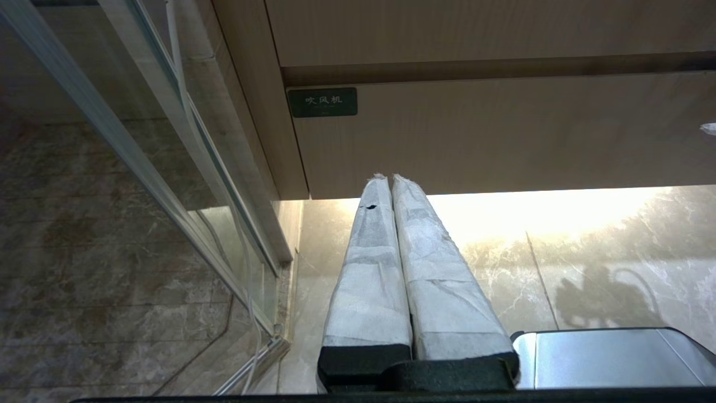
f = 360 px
(1) Find the distance between the label at (322, 102) and the drawer at (503, 135). Report lengths in centimeters. Roughly is fine.
Solution: 31 cm
(2) the camera and the spot at (190, 357) less than 200 cm apart?
Solution: yes
(3) Say how much deeper the spot at (608, 298) sits than the drawer at (503, 135). Report lengths in centimeters. Roughly is fine.
Solution: 22 cm
(4) Say which is nearer to the lens: the spot at (542, 113) or the spot at (43, 41).
Solution: the spot at (43, 41)
(5) Please determine whether the label at (322, 102) is closer to the camera than the spot at (188, 114).
Solution: no
